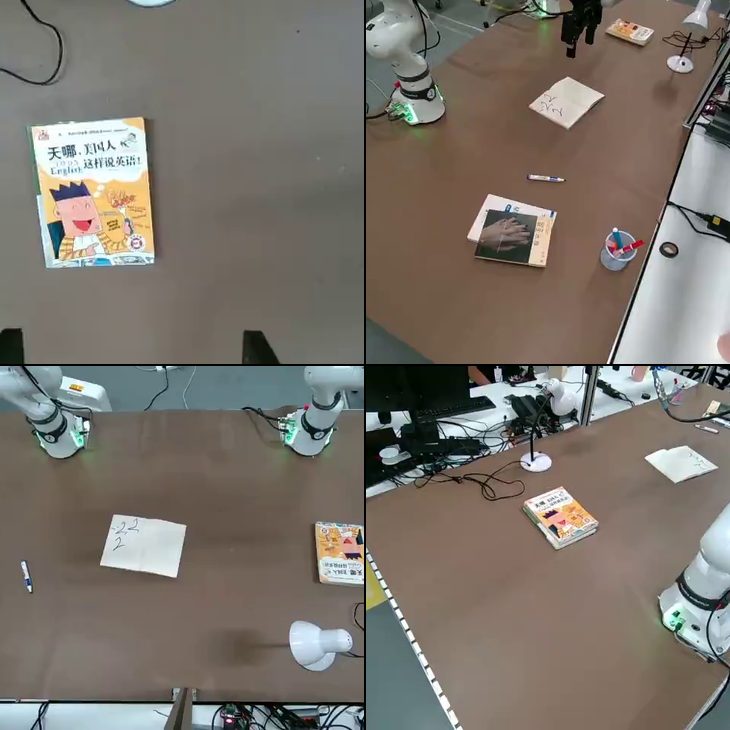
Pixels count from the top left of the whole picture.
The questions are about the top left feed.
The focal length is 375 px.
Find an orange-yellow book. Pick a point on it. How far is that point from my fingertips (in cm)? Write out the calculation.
Where the fingertips would meet: pixel (134, 335), depth ≈ 15.6 cm
Orange-yellow book: pixel (93, 193), depth ≈ 59.3 cm
Forward = object depth − fingertip depth = 59.3 − 15.6 = 43.7 cm
Right of the fingertips ≈ -8.8 cm
Down from the fingertips ≈ -8.4 cm
Total distance = √(forward² + right² + down²) = √(43.7² + (-8.8)² + (-8.4)²) = 45.4 cm
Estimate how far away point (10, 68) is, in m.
0.578
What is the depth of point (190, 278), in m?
0.654
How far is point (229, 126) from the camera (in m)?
0.589
